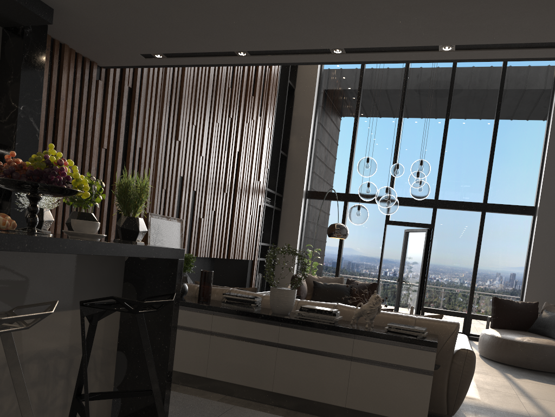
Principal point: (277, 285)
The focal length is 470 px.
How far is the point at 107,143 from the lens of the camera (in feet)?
14.4

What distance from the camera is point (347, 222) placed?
963cm

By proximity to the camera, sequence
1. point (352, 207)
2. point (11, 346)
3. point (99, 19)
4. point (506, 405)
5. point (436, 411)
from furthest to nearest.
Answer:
point (352, 207), point (506, 405), point (436, 411), point (99, 19), point (11, 346)

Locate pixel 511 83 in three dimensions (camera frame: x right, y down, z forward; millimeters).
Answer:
(4242, -3658, 8584)

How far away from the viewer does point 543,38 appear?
286 cm

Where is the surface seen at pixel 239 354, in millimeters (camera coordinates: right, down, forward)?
(-303, 541, 3760)

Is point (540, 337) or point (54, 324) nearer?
point (54, 324)

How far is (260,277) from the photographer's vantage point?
30.8 feet

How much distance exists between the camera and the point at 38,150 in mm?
3712

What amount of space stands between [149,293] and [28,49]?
2.32 metres

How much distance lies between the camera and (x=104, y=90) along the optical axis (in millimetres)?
4328

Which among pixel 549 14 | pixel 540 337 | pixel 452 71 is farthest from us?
pixel 452 71

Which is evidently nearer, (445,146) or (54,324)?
(54,324)

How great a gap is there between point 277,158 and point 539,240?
16.3ft

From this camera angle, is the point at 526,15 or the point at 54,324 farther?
the point at 526,15

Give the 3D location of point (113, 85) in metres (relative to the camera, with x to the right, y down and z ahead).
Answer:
(-1.52, -1.86, 4.41)

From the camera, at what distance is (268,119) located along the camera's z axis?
802 cm

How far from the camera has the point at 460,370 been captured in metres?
3.63

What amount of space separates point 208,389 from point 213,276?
4168 millimetres

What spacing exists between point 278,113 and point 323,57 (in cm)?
599

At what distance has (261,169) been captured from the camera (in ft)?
26.2

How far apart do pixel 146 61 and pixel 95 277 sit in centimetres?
262

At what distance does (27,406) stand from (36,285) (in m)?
0.58
